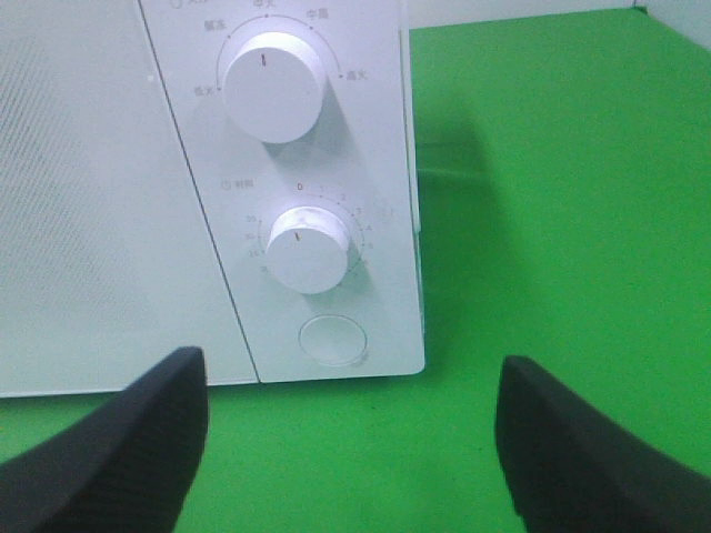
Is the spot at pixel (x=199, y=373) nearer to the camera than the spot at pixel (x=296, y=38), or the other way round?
The spot at pixel (x=199, y=373)
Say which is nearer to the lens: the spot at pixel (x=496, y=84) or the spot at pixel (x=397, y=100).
The spot at pixel (x=397, y=100)
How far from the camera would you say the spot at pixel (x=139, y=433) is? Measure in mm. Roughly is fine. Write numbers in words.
Eighty-three millimetres
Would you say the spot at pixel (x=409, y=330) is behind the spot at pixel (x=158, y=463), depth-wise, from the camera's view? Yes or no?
Yes
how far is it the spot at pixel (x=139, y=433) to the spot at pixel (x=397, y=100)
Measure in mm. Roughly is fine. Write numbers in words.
One hundred sixty-six millimetres
